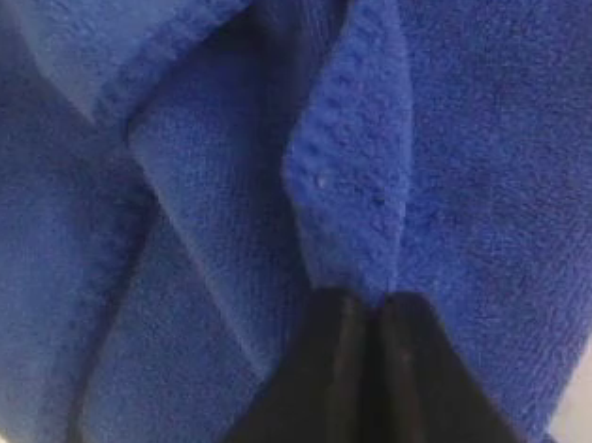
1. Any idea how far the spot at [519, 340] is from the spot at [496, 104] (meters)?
0.046 meters.
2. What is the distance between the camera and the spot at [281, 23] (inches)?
6.6 inches.
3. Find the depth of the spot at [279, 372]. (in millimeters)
96 millimeters.
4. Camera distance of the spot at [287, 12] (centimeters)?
16.7 centimeters.
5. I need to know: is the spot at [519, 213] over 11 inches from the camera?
Nope.
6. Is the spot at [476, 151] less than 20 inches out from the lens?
Yep.
